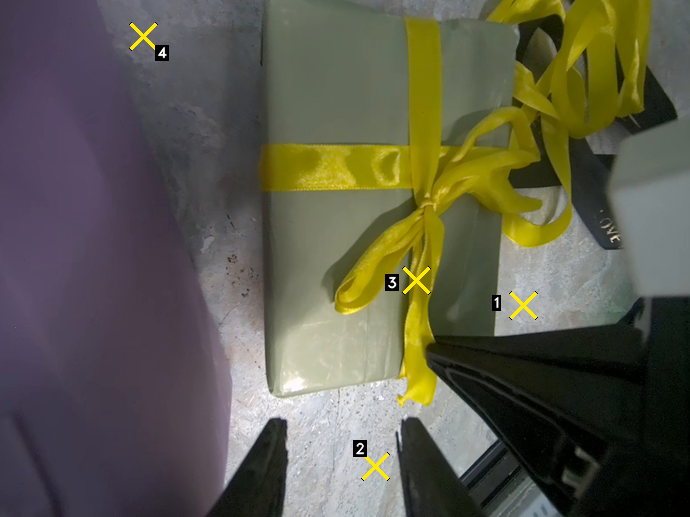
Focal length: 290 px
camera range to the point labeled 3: 160 mm.
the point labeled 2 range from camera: 236 mm.
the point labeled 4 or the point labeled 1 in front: The point labeled 4.
